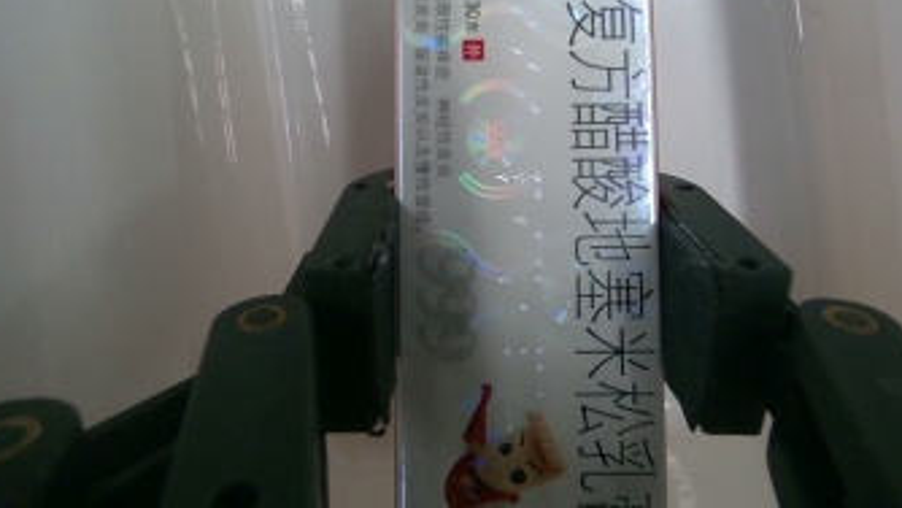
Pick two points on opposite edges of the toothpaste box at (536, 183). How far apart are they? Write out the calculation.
Physical span ≈ 3.7 cm
Edge pixels: (398, 183), (652, 183)
Span in the image = 652 - 398 = 254 px
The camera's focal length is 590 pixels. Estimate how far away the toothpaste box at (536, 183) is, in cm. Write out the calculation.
Depth = focal length × physical span / span in the image = 590 × 3.7 / 254 = 8.6 cm
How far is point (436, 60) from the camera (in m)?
0.088
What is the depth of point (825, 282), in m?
0.173
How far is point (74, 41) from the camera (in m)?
0.171
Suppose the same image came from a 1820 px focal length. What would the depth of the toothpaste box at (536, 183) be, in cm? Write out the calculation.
Depth = focal length × physical span / span in the image = 1820 × 3.7 / 254 = 26.5 cm
